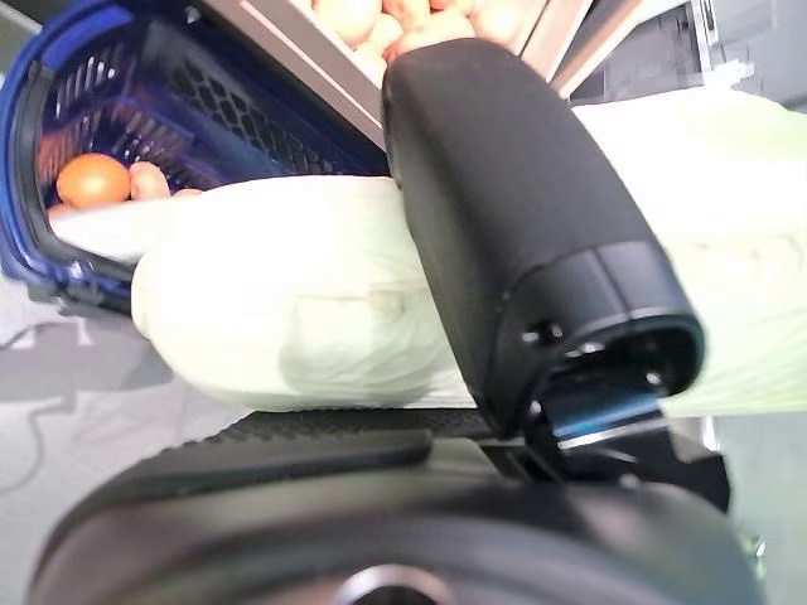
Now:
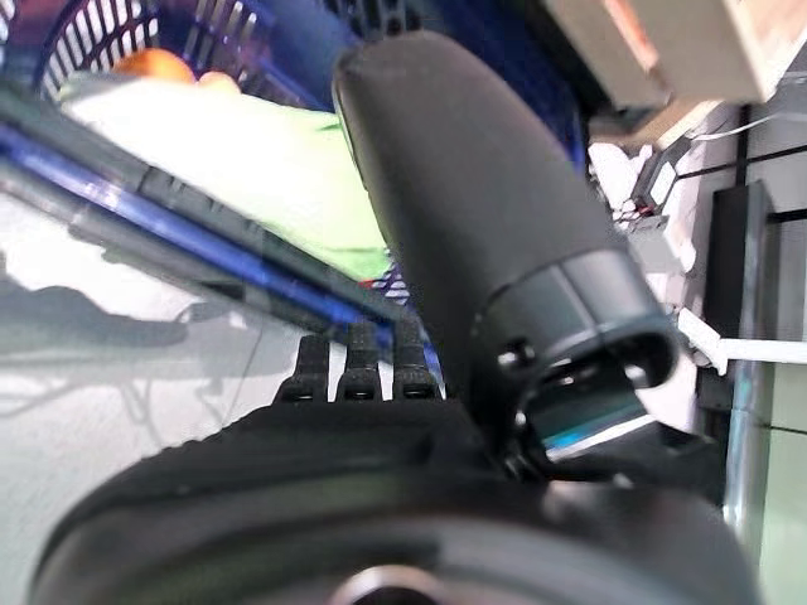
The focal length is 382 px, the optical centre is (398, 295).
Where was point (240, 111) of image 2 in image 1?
[179, 205]
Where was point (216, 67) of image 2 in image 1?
[143, 160]
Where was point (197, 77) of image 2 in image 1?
[127, 167]
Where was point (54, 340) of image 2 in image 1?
[30, 388]
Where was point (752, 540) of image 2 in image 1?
hidden
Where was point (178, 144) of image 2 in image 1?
[140, 236]
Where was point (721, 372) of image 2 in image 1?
hidden
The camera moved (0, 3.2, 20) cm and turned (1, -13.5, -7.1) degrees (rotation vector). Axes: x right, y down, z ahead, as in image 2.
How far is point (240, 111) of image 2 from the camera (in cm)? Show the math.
Match in image 1: (179, 205)
Lens distortion: small
Corrected for the turn = (179, 205) rotated by (-1, 13.5, 7.1) degrees = (297, 201)
Shift in y = 201 - 111 = 90 px
Pixels from centre = 201 - 295 = -94 px
Depth = (focal length · move down - pixels from centre · move ahead) / shift = (382 · 3.2 - (-94) · 20) / 90 = (1222.4 - (-1880)) / 90 = 3102.4 / 90 = 34.5 cm
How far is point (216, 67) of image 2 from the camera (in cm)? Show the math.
Match in image 1: (143, 160)
Lens distortion: small
Corrected for the turn = (143, 160) rotated by (-1, 13.5, 7.1) degrees = (273, 160)
Shift in y = 160 - 67 = 93 px
Pixels from centre = 160 - 295 = -135 px
Depth = (focal length · move down - pixels from centre · move ahead) / shift = (382 · 3.2 - (-135) · 20) / 93 = (1222.4 - (-2700)) / 93 = 3922.4 / 93 = 42.2 cm
